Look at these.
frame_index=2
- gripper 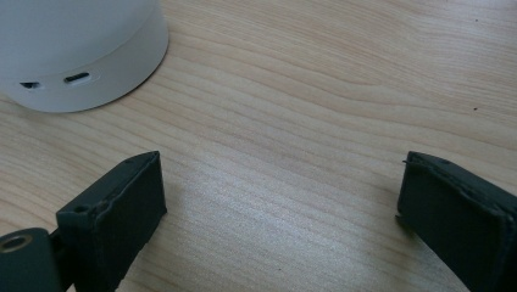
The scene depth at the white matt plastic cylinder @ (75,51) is 0.096 m.
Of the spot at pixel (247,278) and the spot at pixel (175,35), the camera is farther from the spot at pixel (175,35).
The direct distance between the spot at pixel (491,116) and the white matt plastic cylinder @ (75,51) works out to 0.173 m.
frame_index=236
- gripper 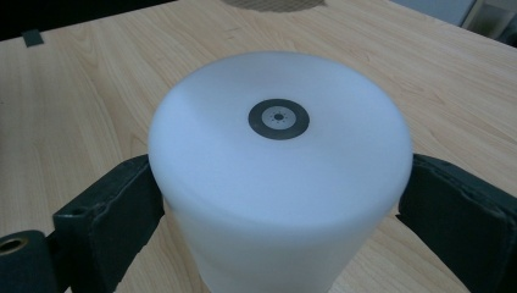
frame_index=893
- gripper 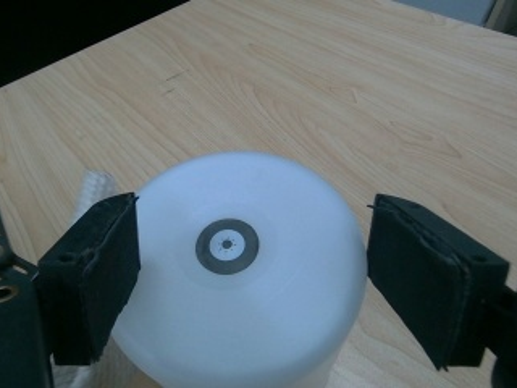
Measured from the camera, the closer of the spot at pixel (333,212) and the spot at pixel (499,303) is the spot at pixel (499,303).
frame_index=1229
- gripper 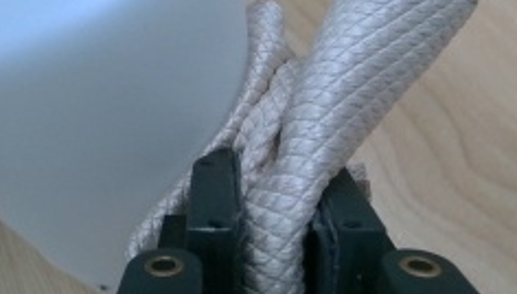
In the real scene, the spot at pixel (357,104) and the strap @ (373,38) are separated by 0.011 m, point to point.
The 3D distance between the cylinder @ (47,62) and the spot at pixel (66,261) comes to 0.079 m.
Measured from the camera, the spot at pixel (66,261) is 0.128 m away.
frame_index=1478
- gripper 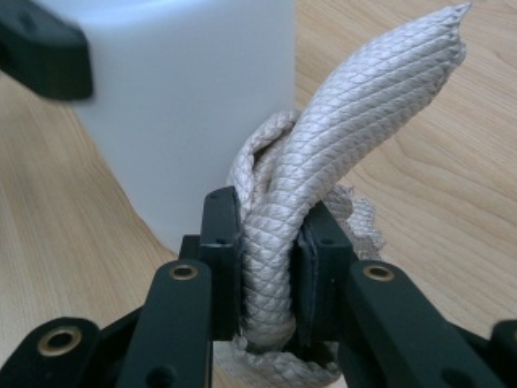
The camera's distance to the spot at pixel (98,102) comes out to 0.089 m.
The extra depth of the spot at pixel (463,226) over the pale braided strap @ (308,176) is 0.088 m.
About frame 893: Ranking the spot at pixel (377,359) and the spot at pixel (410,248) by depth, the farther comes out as the spot at pixel (377,359).
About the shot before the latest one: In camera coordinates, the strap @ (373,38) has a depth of 0.081 m.
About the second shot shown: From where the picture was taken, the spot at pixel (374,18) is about 0.413 m away.
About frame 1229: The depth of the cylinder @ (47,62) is 0.067 m.
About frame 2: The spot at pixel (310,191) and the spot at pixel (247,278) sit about 0.038 m from each other.
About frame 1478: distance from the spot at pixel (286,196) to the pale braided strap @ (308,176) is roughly 0.007 m
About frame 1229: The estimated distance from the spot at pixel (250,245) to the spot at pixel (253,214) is 0.005 m.
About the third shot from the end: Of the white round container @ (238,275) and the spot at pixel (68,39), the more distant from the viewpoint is the spot at pixel (68,39).
